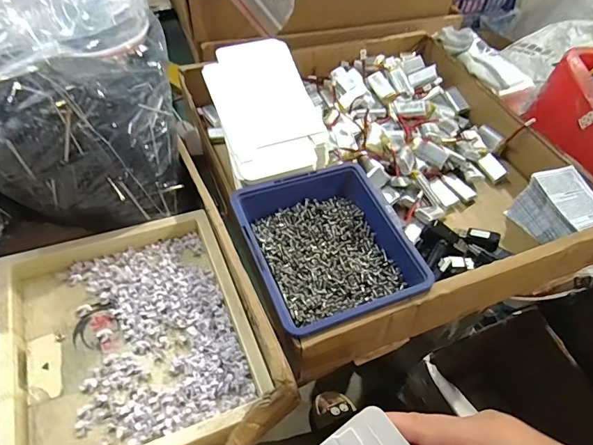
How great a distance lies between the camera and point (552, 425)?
785mm

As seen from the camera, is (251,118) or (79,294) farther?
(251,118)

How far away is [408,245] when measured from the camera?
32.2cm

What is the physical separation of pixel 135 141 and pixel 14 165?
0.09 m

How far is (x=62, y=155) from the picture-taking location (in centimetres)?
32.3

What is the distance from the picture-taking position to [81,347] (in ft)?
1.02

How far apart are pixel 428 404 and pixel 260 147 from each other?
626 mm

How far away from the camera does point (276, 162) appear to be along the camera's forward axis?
371mm

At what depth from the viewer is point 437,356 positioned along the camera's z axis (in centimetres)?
106.7

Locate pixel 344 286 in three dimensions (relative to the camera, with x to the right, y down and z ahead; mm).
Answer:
(40, 53, 329)

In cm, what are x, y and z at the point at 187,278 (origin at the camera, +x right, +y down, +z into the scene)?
(-9.1, 4.8, 34.8)

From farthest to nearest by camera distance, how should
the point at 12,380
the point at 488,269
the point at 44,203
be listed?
the point at 44,203, the point at 488,269, the point at 12,380

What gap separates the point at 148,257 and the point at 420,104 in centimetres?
34.4

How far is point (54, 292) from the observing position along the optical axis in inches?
13.52

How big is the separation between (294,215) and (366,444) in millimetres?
202

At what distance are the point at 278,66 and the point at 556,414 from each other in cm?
84.3

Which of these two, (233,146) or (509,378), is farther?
(509,378)

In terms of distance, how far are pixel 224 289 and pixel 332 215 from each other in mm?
117

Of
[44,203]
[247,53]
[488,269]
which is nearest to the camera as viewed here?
[488,269]

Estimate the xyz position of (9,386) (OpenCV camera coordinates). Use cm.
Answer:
(-18.9, 10.9, 27.2)

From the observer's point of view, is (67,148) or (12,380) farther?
(67,148)

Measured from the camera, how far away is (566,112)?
1.479 ft

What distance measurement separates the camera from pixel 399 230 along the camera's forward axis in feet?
1.09
